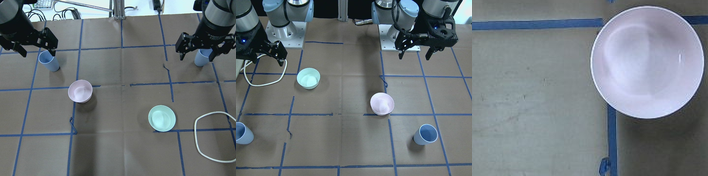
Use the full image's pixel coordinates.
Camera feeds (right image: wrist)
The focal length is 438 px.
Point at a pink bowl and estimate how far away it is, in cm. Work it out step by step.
Pixel: (647, 60)
Edge pixels: (590, 62), (704, 62)
Apparent size = 704 - 590 = 114 px
Real size ≈ 12.1 cm
Distance = focal length * real size / apparent size = 438 * 12.1 / 114 = 46.5 cm
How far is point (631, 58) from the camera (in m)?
0.507
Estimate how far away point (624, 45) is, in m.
0.506
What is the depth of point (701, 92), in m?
0.513
